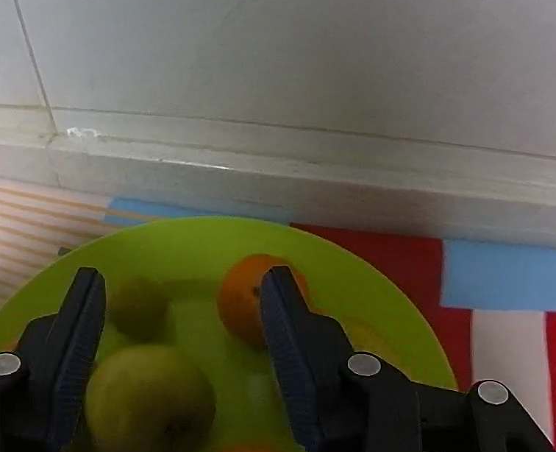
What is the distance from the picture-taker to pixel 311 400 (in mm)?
82

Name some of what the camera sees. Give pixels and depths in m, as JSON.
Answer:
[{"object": "lime green plate", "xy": [390, 311], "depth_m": 0.205}, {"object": "small green fruit", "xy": [138, 306], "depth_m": 0.202}, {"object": "big green apple", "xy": [149, 404], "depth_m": 0.145}]

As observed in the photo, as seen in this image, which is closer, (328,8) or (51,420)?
(51,420)

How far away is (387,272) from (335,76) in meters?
0.101

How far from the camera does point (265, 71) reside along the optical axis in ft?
0.668

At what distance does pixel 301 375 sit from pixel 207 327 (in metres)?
0.127

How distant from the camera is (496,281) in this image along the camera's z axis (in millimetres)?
227

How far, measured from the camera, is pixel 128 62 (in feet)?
0.683

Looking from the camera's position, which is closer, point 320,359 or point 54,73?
point 320,359

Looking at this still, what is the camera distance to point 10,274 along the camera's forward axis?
22.5cm

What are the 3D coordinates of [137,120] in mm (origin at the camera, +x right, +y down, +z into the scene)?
(-76, -58, 235)

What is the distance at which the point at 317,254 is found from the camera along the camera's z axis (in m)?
0.225

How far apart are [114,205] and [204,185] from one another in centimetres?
5.7

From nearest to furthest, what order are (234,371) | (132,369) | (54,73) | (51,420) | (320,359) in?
(51,420) < (320,359) < (132,369) < (234,371) < (54,73)

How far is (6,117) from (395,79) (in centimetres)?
23.2

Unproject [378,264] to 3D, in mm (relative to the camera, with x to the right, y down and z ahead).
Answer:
(53, 21, 234)

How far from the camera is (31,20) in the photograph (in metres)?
0.192

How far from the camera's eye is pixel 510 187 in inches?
8.76
